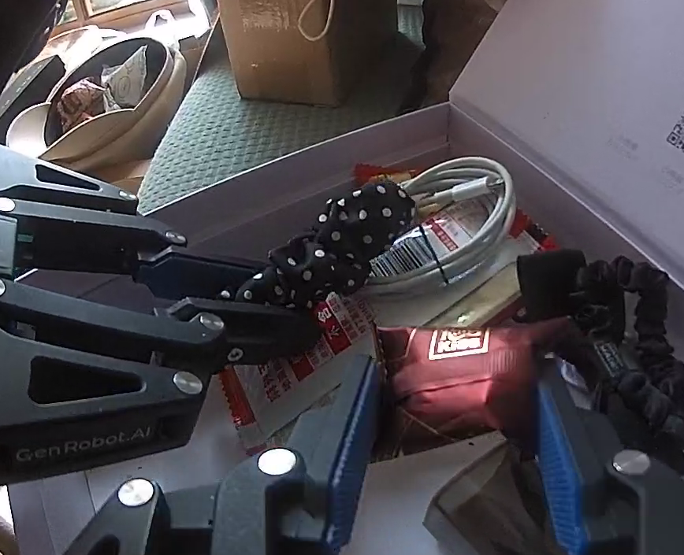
camera depth of the point at 614,120 (inches) = 5.9
d(the point at 150,246, the point at 555,233) (inches) = 5.9
range to the point at 604,430 (inches) = 3.2
